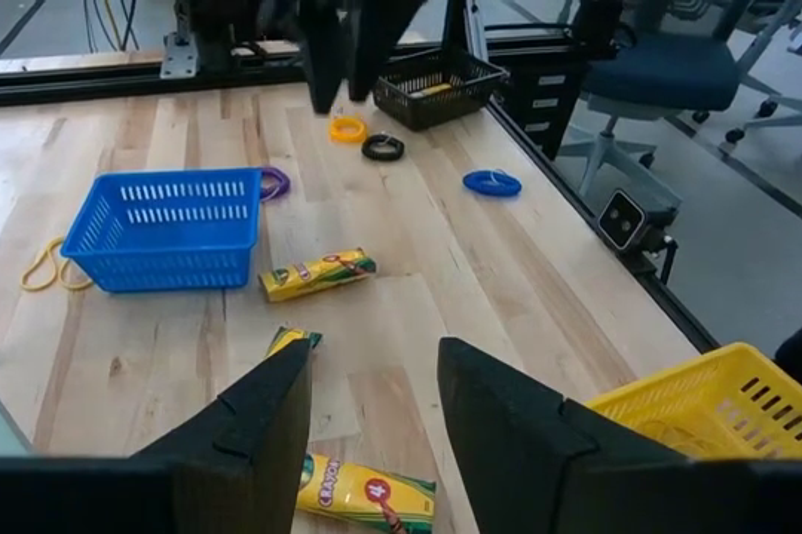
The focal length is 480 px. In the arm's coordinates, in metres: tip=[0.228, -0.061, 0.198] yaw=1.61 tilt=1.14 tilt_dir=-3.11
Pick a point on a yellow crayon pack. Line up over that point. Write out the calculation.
Yellow crayon pack: at (366, 496)
Where the gripper would land: below the picture
Offset right in the picture ≈ 0.007 m
Offset up in the picture ≈ 0.040 m
Picture right, in the arm's axes = (cos(yaw), sin(yaw)) = (cos(1.61), sin(1.61)) = (-0.039, 0.999)
Picture up, in the arm's axes = (-sin(yaw), cos(yaw)) = (-0.999, -0.039)
Move = offset right · picture right + offset up · picture up = 0.007 · (-0.039, 0.999) + 0.040 · (-0.999, -0.039) = (-0.040, 0.005) m
New position = tip + move = (0.228, -0.061) + (-0.040, 0.005) = (0.188, -0.056) m
Distance to move = √((-0.040)² + 0.005²) = 0.040 m
Lined up before moving (within 0.02 m)? 0.040 ≥ 0.02, so no
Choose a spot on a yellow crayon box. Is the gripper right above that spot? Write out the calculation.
Yellow crayon box: at (342, 267)
Where the gripper would land: below the picture
Offset right in the picture ≈ -0.004 m
Offset up in the picture ≈ 0.227 m
Picture right, in the arm's axes = (cos(yaw), sin(yaw)) = (cos(1.61), sin(1.61)) = (-0.039, 0.999)
Picture up, in the arm's axes = (-sin(yaw), cos(yaw)) = (-0.999, -0.039)
Move = offset right · picture right + offset up · picture up = -0.004 · (-0.039, 0.999) + 0.227 · (-0.999, -0.039) = (-0.227, -0.013) m
New position = tip + move = (0.228, -0.061) + (-0.227, -0.013) = (0.001, -0.074) m
Distance to move = √((-0.227)² + (-0.013)²) = 0.227 m
Lined up (within 0.02 m)? 0.227 ≥ 0.02, so no
